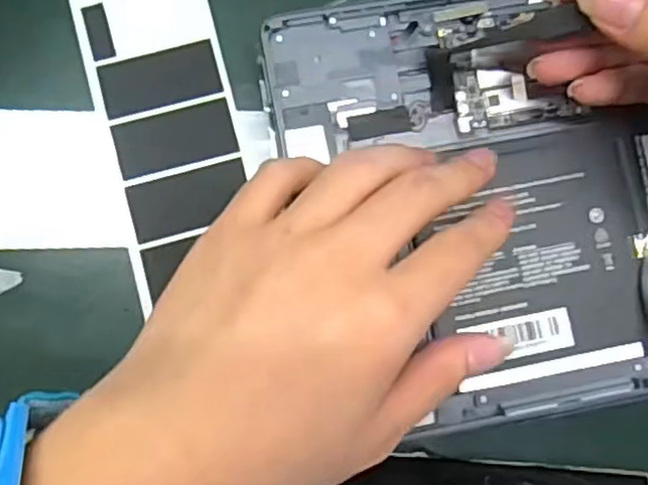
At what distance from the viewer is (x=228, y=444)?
0.200 m

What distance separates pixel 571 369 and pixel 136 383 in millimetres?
161

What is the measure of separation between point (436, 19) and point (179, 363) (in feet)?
0.545

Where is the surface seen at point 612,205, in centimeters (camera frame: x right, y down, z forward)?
(11.2, -1.5, 27.6)

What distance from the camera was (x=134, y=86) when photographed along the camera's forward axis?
291 mm

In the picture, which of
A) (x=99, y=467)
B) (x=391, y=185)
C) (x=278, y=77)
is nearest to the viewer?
(x=99, y=467)

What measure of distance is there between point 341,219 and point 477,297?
0.076 m

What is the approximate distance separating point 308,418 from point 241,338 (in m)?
0.029

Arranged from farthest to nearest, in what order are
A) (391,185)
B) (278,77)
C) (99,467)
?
(278,77) → (391,185) → (99,467)

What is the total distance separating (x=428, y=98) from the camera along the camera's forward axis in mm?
273

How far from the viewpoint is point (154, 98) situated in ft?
0.956

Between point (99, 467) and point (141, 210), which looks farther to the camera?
point (141, 210)

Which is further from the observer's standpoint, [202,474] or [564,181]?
[564,181]

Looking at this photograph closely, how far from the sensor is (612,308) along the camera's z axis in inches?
10.76

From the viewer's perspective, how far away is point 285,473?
207 millimetres

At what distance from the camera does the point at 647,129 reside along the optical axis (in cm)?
27.7

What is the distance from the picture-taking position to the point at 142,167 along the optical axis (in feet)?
0.943

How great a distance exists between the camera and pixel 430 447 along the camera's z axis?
11.55 inches

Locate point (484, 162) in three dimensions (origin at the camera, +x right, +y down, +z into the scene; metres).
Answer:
(0.059, -0.030, 0.260)

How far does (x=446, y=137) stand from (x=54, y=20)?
172 millimetres

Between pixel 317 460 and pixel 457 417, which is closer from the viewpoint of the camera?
pixel 317 460

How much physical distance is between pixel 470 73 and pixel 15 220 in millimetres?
229

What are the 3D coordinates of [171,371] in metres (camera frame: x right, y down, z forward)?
(-0.044, 0.037, 0.205)
